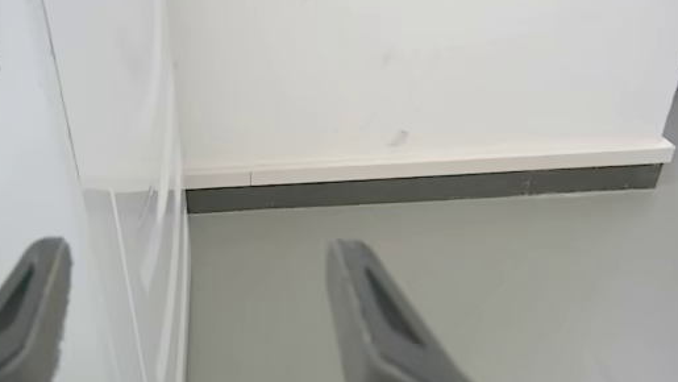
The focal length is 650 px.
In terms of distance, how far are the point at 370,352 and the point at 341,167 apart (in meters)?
0.897

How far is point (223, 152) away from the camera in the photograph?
959 millimetres

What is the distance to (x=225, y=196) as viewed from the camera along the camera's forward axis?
3.278ft

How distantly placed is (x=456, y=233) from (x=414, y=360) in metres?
0.894

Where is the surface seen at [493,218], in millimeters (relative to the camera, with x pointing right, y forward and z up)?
(214, 1005, -40)

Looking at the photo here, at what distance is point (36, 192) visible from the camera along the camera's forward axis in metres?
0.254

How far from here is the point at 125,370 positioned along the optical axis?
1.088ft

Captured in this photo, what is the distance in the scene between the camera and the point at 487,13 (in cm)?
90.3

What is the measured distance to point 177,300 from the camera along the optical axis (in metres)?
0.658

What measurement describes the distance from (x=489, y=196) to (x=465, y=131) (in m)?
0.120

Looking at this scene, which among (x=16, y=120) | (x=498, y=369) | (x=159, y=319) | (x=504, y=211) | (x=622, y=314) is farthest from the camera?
(x=504, y=211)

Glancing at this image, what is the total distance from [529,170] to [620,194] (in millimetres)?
144

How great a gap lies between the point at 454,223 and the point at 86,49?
0.767m

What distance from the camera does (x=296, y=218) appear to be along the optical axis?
3.284ft

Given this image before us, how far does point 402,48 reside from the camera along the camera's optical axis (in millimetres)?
910

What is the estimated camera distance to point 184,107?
0.910 meters

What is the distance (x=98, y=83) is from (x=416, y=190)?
2.457 feet

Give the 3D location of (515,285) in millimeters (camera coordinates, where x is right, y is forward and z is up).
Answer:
(214, 878, -119)

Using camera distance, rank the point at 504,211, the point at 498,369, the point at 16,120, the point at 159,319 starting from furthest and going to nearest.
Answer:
1. the point at 504,211
2. the point at 498,369
3. the point at 159,319
4. the point at 16,120

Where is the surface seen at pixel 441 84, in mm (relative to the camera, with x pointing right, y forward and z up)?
(133, 945, 144)

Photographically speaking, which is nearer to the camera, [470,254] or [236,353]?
[236,353]

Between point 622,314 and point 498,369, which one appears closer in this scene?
point 498,369

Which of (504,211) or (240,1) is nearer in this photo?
(240,1)
